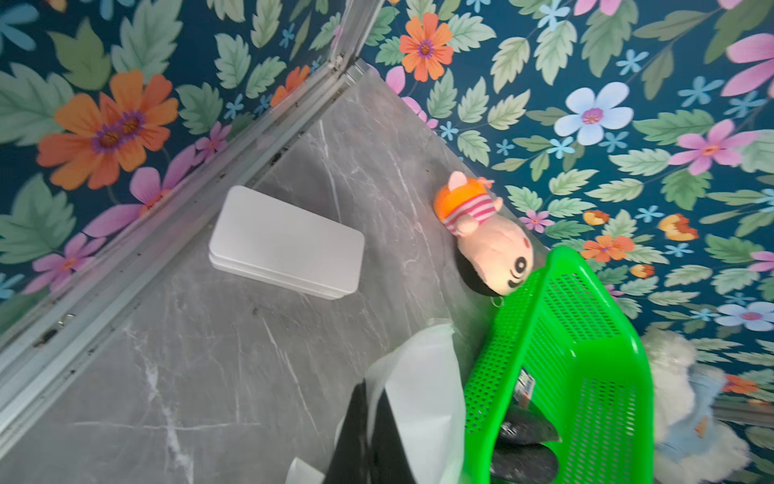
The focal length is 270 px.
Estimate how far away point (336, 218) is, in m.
0.35
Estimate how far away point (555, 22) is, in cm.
34.9
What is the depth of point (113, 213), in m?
0.25
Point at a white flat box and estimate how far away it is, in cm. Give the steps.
Location: (284, 242)
Edge pixels: (216, 223), (361, 267)
Span in pixels = √((361 − 216)² + (267 − 223)²) = 152 px
Real span ≈ 13.7 cm
Depth = focal length × real span ÷ span in pixels = 270 × 13.7 ÷ 152 = 24.3 cm
